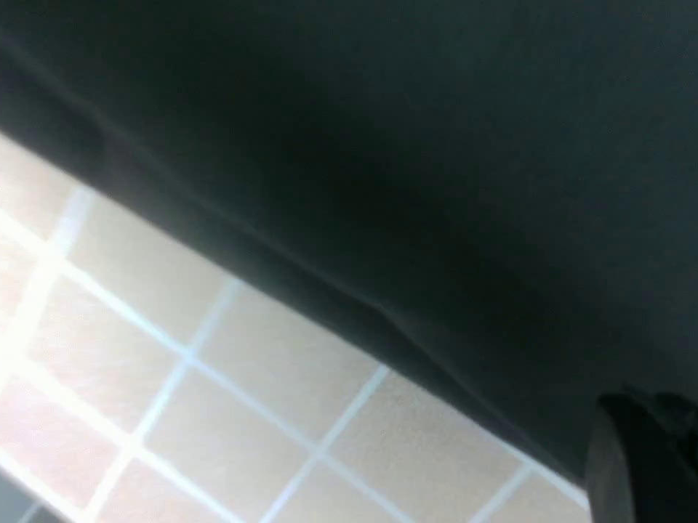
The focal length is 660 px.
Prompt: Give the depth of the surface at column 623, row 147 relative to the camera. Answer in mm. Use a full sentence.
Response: In this image, the depth of the surface at column 623, row 147 is roughly 142 millimeters.

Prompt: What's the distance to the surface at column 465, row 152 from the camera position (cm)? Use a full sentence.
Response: The distance between the lens and the surface at column 465, row 152 is 15.4 centimeters.

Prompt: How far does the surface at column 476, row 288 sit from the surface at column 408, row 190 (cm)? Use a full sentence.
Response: A string stretched from the surface at column 408, row 190 to the surface at column 476, row 288 would measure 3.0 centimeters.

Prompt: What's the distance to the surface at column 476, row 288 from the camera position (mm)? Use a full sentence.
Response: The estimated depth of the surface at column 476, row 288 from the camera is 164 millimeters.

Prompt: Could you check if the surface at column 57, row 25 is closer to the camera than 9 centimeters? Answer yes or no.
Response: no

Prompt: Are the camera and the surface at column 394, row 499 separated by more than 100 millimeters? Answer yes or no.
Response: yes

